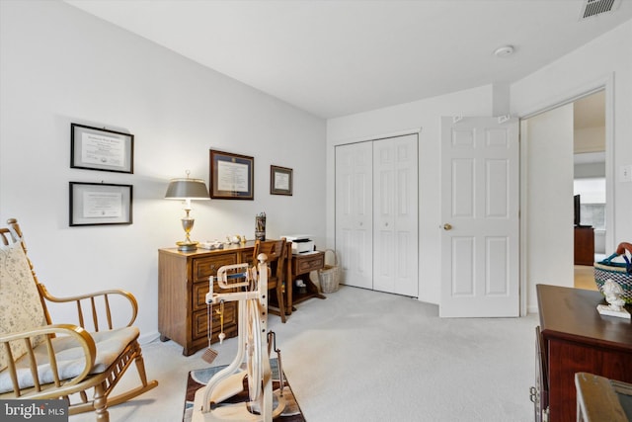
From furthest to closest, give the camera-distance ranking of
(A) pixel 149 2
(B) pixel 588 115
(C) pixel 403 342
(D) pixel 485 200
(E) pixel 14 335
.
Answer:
(B) pixel 588 115 → (D) pixel 485 200 → (C) pixel 403 342 → (A) pixel 149 2 → (E) pixel 14 335

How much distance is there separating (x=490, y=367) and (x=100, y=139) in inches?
129

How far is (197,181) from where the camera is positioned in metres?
2.39

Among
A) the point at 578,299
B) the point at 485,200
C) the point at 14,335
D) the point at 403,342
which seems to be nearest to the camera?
the point at 14,335

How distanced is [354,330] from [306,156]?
2.42 metres

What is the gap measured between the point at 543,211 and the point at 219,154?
3.57m

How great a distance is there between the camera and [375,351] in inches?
88.2

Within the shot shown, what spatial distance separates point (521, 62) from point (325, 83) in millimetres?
1907

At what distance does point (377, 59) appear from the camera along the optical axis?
265cm

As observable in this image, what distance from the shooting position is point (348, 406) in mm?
1604

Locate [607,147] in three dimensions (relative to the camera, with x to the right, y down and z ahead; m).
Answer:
(2.21, -0.48, 2.14)

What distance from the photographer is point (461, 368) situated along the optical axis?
1999 millimetres

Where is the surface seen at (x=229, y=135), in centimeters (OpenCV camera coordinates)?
(-93, -80, 303)

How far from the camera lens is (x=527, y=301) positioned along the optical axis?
3119 millimetres

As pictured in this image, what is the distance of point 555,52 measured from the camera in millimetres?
2488

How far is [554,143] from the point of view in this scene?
311 cm

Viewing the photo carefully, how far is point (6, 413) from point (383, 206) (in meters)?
3.62

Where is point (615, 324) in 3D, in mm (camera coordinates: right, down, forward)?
(1076, 408, 1013)

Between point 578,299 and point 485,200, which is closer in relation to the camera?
point 578,299

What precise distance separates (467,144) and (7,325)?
12.2ft

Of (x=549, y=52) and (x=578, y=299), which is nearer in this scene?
(x=578, y=299)

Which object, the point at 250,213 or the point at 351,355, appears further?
the point at 250,213

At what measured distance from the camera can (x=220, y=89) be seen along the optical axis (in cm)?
292
